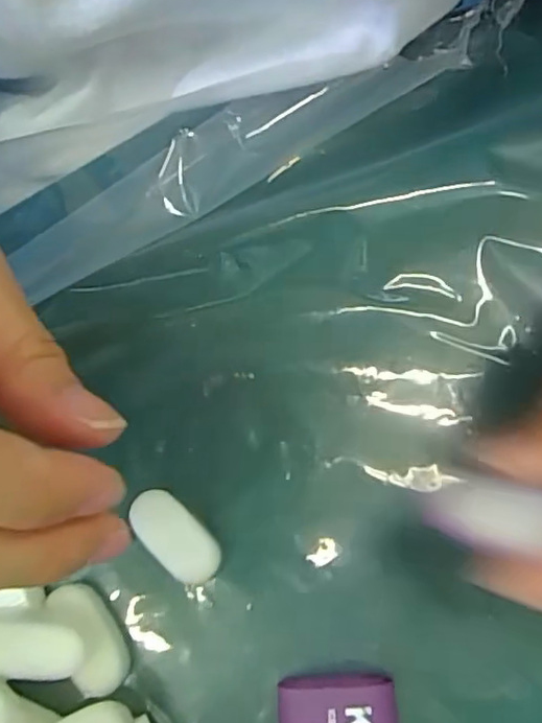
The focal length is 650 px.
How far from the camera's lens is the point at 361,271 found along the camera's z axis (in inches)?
8.96

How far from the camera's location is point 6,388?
0.455ft

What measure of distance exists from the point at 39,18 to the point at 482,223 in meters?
0.17

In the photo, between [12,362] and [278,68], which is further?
[278,68]

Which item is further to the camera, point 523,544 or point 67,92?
point 67,92

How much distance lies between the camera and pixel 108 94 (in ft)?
0.88

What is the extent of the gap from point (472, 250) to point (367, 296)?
4.3 cm

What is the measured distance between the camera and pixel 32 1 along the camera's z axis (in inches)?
7.82

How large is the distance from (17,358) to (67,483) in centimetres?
3.3

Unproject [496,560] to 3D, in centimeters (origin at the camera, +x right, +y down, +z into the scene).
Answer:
(5.2, 4.6, 15.1)

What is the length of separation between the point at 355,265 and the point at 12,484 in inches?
5.70

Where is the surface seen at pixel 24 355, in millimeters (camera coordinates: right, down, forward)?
(-54, -1, 144)

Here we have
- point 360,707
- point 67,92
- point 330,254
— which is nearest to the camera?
point 360,707

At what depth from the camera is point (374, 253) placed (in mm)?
227

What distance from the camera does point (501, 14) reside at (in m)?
0.25

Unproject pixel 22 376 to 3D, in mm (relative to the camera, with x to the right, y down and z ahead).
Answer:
(-54, 3, 141)

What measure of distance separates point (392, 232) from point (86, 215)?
0.363ft

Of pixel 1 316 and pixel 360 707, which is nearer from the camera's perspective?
pixel 1 316

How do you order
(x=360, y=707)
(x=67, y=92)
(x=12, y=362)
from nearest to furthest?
(x=12, y=362) < (x=360, y=707) < (x=67, y=92)

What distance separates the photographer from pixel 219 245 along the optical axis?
235mm

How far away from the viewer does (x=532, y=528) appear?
144 millimetres

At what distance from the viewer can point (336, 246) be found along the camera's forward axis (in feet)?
0.74

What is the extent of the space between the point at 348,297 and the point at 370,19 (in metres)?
0.09
